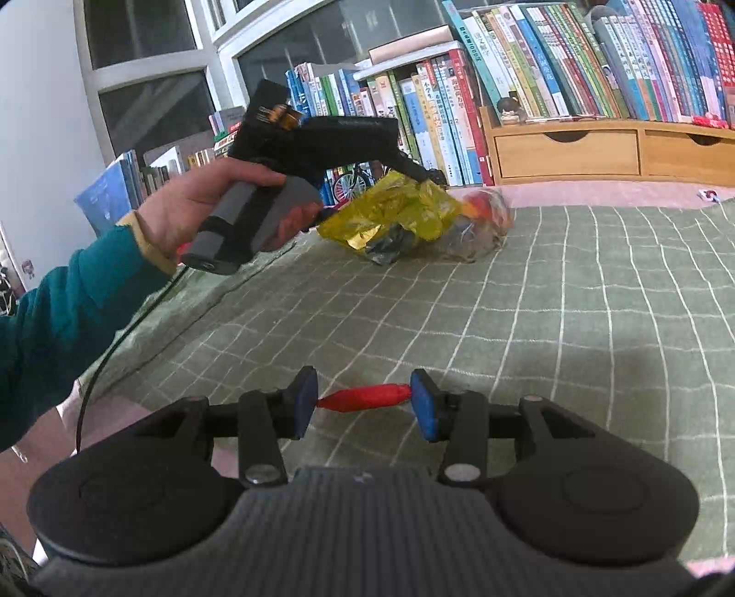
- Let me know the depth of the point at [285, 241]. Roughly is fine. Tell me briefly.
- The estimated depth of the point at [285, 241] from the camera is 0.28 m.
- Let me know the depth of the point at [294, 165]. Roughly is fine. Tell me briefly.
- The estimated depth of the point at [294, 165] from the camera is 0.28 m.
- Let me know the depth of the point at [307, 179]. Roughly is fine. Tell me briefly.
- The estimated depth of the point at [307, 179] from the camera is 0.30 m.
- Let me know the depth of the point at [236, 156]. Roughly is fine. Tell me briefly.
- The estimated depth of the point at [236, 156] from the camera is 0.26 m.
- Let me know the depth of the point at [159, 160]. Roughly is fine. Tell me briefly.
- The estimated depth of the point at [159, 160] from the camera is 0.60 m.
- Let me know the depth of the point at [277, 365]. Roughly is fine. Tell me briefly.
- The estimated depth of the point at [277, 365] from the camera is 0.22 m.
